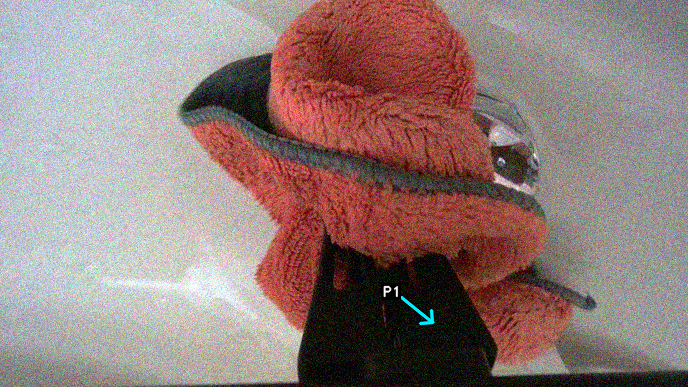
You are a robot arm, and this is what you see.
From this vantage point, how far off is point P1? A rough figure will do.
Its depth is about 0.07 m.
